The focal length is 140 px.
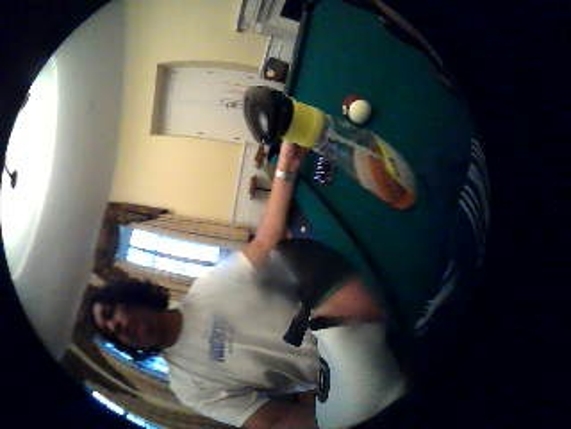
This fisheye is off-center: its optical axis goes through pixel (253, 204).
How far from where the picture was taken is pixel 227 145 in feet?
8.135

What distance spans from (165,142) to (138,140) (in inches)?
25.50

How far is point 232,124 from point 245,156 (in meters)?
0.724

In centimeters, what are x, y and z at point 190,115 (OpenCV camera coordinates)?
(-127.1, -180.8, 231.1)

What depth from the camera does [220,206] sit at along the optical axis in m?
2.577

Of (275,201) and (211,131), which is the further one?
(211,131)

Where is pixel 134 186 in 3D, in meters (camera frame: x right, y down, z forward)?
(-2.390, -0.369, 2.219)

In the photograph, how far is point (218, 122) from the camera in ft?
8.008

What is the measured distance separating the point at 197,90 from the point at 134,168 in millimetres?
2011

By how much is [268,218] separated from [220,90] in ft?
9.677

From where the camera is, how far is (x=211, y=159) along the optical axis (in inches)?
96.87

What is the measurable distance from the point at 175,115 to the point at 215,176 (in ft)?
5.183

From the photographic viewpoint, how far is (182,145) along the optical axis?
2324 millimetres

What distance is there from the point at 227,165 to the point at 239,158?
10.76 inches

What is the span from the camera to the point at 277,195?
392 millimetres

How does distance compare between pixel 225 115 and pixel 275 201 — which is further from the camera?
pixel 225 115

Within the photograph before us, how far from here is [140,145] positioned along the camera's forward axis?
2.135 m

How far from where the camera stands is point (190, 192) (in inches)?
96.49

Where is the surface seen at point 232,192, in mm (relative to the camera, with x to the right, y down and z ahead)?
(-385, -246, 2590)

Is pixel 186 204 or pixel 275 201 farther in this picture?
pixel 186 204

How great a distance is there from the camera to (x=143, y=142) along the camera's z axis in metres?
2.139
